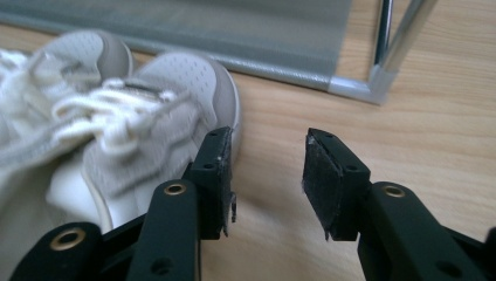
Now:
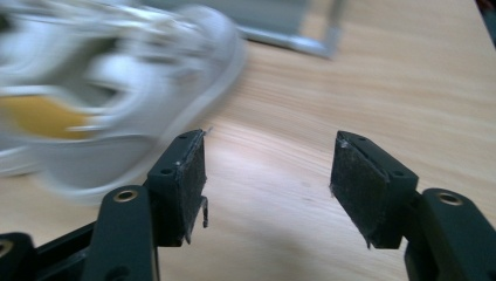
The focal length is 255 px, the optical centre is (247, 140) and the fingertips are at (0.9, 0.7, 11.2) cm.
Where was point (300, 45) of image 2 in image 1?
[339, 87]
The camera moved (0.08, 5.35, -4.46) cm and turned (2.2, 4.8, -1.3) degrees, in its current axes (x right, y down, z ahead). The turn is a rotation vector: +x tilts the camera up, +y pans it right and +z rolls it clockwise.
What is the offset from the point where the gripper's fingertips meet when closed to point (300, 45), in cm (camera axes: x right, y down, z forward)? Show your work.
In image 1: (339, 87)
Lens distortion: small
Without the rotation = (339, 87) rotated by (-2.2, -4.8, 1.3) degrees = (316, 100)
Disparity in y = 100 − 45 = 55 px
Pixels from centre = 100 − 140 = -40 px
Depth = (focal length × move down − pixels from centre × move ahead) ÷ disparity = (255 × 5.35 − (-40) × (-4.46)) ÷ 55 = (1364.25 − 178.4) ÷ 55 = 1185.85 ÷ 55 = 21.6 cm
Right of the camera = (x − centre x) × depth ÷ focal length = (300 − 247) × 21.6 ÷ 255 = 4.5 cm
Down from the camera = (y − centre y) × depth ÷ focal length = (45 − 140) × 21.6 ÷ 255 = -8.0 cm
From the fingertips = (right, down, depth) − fingertips = (4.5, -8.0, 21.6) − (0.9, 0.7, 11.2) = (3.6, -8.7, 10.4) cm
Between the fingers? no
